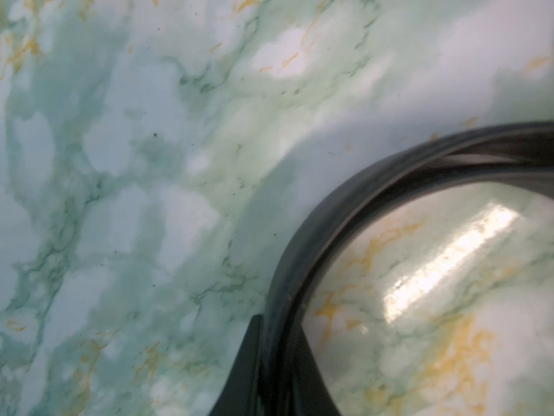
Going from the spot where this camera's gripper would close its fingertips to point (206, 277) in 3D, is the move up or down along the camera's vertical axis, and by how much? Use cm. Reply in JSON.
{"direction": "up", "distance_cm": 1.9}

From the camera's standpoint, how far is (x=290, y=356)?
0.239 feet

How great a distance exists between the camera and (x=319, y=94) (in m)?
0.085

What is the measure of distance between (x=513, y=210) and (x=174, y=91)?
0.131 meters

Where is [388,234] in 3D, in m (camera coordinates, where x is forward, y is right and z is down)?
(0.089, 0.041, 0.009)

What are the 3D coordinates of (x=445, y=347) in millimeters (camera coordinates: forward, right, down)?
(91, 62, 48)

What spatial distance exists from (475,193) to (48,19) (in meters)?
0.186

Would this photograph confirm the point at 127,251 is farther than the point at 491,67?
Yes

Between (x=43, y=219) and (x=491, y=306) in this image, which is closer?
(x=491, y=306)

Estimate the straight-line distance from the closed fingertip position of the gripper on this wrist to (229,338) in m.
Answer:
0.019

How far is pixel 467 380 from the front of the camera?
92mm

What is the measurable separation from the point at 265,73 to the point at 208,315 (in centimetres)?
9.6

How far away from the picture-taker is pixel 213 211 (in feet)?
0.317

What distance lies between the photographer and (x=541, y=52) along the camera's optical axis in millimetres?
75

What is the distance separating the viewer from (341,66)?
8.3 centimetres

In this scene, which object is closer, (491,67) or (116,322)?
(491,67)

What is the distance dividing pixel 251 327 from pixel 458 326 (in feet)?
0.247

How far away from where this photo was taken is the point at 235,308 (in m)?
0.100

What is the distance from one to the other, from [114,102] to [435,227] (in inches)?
5.40

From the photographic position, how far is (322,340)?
0.097 m

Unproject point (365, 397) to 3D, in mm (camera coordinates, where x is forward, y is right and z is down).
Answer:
(97, 35, 70)

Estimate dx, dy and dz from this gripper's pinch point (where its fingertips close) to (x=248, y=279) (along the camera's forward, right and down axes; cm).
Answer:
(0.1, -0.8, -1.9)

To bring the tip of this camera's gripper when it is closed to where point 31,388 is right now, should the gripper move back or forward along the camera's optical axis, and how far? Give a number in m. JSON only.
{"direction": "forward", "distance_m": 0.025}

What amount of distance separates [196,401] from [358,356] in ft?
0.246

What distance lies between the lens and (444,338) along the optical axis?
0.298 feet
